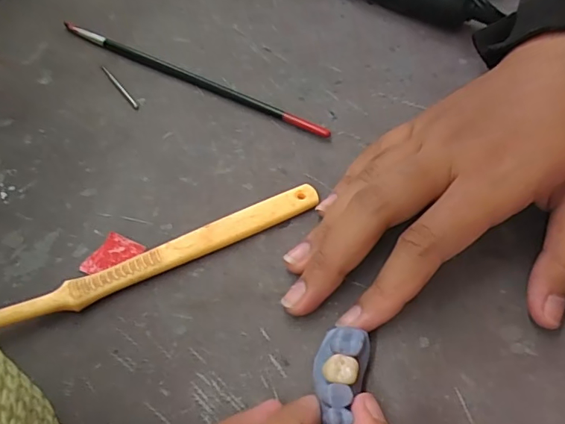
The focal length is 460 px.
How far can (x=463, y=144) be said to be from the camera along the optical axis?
0.182 metres

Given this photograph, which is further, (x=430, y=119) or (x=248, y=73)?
(x=248, y=73)

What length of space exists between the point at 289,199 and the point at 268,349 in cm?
6.5

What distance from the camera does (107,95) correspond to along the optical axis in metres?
0.242

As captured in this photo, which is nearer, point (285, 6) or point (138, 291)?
point (138, 291)

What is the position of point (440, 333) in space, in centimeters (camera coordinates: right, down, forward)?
(6.0, 4.6, 17.7)

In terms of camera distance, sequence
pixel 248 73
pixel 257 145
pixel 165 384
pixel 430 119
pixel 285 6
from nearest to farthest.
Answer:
pixel 165 384 < pixel 430 119 < pixel 257 145 < pixel 248 73 < pixel 285 6

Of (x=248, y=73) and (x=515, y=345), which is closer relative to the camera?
(x=515, y=345)

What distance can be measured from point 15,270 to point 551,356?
0.209 m

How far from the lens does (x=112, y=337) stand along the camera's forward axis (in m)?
0.172

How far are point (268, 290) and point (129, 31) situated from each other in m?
0.184

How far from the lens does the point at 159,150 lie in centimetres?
22.3

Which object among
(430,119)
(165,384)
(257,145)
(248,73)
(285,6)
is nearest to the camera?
(165,384)

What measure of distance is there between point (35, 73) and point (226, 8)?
11.9 cm

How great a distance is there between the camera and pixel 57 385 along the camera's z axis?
161 mm

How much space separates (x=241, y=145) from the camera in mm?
227

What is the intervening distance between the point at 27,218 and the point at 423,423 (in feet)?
0.579

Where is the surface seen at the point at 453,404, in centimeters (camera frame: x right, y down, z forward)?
(6.0, 6.7, 16.2)

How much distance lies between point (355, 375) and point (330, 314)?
1.21 inches

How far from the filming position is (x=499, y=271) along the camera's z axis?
0.625ft

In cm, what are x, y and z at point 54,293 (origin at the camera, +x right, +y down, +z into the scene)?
(-8.3, 3.0, 17.0)

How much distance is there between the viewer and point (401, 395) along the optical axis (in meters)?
0.163

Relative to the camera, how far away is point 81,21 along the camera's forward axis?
282 mm
